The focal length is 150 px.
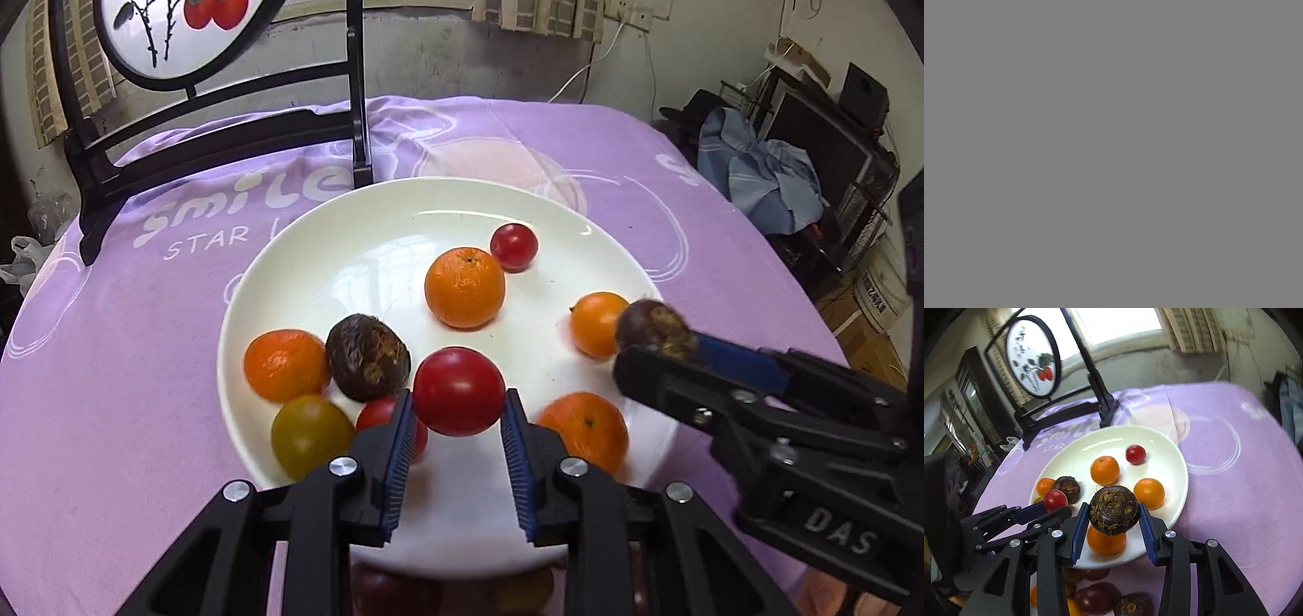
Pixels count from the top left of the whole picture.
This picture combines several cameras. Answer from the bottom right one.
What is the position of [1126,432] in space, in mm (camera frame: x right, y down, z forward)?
(24, -72, 276)

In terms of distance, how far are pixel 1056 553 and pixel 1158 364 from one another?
101.2 cm

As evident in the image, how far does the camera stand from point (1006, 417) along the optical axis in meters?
1.21

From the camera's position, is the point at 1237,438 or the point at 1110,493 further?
the point at 1237,438

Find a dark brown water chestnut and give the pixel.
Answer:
(1113, 513)

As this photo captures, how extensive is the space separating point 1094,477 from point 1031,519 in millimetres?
111

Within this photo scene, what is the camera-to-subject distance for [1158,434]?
23.2 centimetres

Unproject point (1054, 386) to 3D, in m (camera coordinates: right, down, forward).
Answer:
(-0.162, -0.225, 0.323)

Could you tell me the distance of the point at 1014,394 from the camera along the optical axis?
0.81 metres

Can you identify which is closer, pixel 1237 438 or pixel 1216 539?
pixel 1216 539

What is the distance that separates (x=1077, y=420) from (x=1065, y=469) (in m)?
0.23

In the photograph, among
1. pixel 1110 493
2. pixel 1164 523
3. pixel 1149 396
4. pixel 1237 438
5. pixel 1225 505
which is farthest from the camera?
pixel 1149 396

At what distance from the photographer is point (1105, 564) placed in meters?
0.12

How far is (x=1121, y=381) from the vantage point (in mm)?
877

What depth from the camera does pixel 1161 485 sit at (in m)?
0.17

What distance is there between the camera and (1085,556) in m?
0.15

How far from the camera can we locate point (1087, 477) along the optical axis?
0.843ft

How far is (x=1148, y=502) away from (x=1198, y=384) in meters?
0.41
